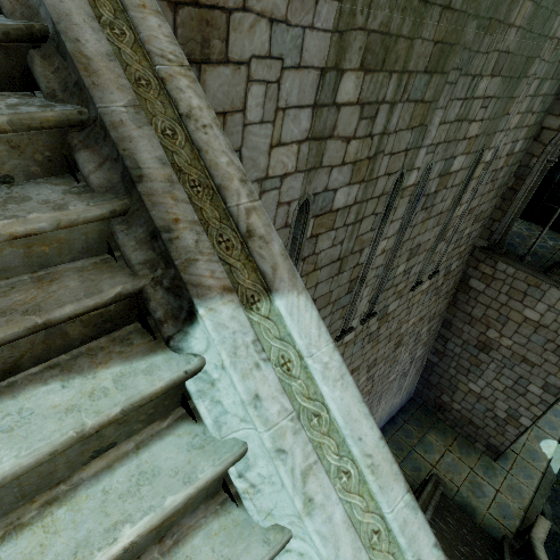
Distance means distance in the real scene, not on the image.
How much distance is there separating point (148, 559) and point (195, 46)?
297 centimetres

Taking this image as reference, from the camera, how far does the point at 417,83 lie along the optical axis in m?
4.87

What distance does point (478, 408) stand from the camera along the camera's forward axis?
13941 mm

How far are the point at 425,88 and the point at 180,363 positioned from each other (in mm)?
5188

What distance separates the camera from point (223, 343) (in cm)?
139

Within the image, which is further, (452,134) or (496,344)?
(496,344)

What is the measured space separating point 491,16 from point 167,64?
5.61 metres

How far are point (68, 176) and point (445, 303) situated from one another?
1333cm

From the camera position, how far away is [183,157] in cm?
164

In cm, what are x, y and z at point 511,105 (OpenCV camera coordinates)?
(463, -349, 773)

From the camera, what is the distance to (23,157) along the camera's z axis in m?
1.45

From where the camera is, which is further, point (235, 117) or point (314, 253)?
point (314, 253)

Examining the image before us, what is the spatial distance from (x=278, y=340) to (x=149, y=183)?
2.76 feet

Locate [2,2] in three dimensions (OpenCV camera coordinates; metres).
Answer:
(-1.22, -1.21, 1.58)

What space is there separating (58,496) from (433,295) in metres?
11.7

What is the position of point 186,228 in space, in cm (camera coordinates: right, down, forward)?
(-39, -21, 148)

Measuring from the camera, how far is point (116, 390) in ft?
4.18

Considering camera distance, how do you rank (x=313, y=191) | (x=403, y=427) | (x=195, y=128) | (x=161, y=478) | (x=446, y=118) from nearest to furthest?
(x=161, y=478) → (x=195, y=128) → (x=313, y=191) → (x=446, y=118) → (x=403, y=427)

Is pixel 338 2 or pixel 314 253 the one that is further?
pixel 314 253

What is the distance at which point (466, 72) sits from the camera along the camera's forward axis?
5.65 meters

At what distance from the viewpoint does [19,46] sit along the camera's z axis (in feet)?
5.03

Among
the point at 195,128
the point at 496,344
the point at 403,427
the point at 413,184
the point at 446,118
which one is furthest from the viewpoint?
the point at 403,427

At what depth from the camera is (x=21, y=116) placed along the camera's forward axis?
1.38 meters
